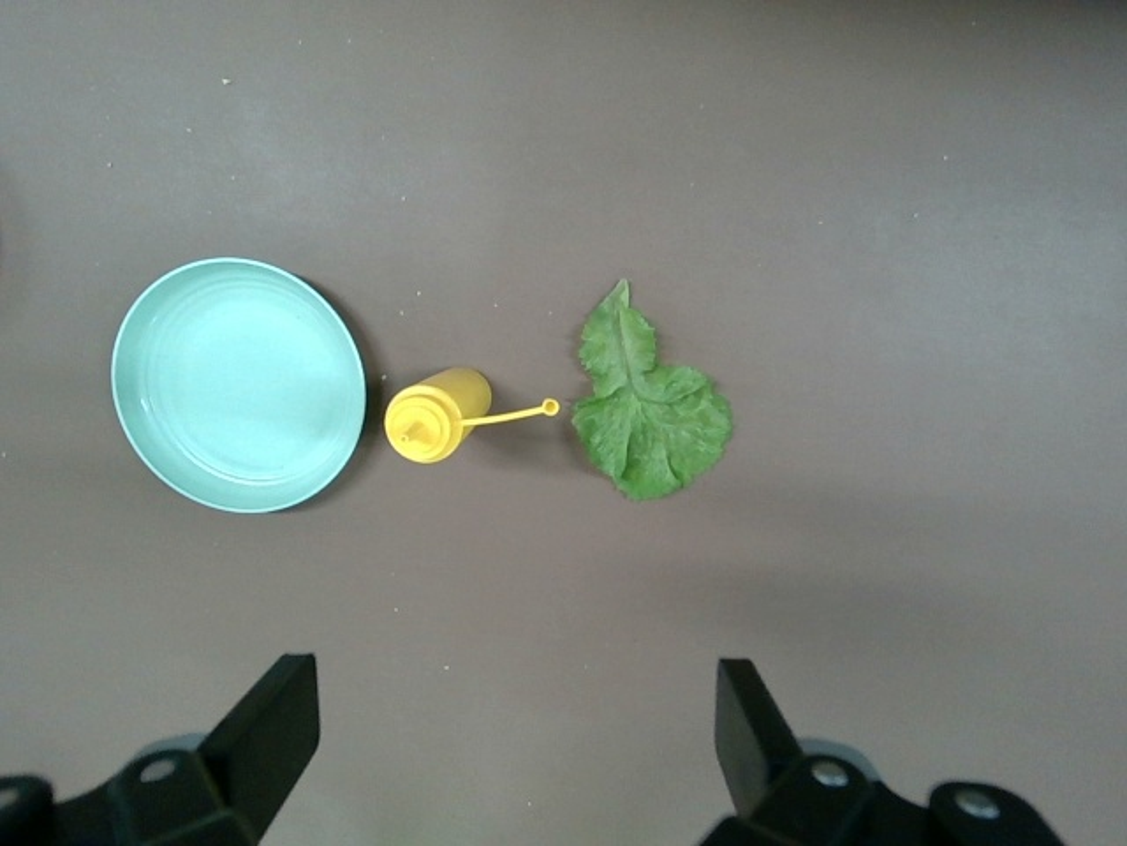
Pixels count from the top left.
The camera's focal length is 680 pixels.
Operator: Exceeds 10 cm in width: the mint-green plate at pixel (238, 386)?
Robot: yep
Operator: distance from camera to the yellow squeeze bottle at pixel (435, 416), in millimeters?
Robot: Roughly 395 mm.
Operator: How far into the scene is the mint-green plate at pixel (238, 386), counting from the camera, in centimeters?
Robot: Looks like 54.2 cm.
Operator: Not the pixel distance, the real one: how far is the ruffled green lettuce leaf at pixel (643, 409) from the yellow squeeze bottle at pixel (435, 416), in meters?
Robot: I get 0.193 m.
